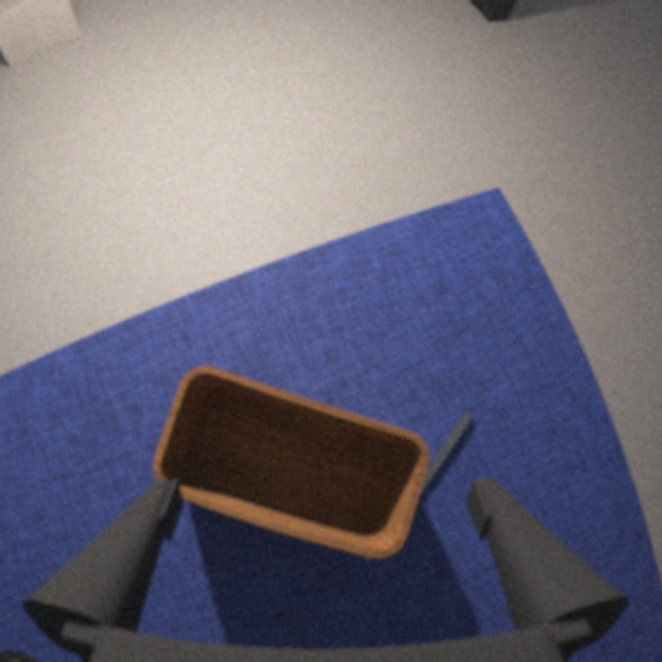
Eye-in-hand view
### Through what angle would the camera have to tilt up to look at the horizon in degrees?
75

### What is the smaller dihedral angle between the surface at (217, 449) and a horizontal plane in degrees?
0

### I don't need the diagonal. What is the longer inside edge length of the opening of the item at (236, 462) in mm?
178

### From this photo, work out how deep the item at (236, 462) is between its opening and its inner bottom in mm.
84

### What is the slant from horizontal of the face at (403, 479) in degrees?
90

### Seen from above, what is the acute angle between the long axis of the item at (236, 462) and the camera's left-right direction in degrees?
17

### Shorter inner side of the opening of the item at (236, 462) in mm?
86

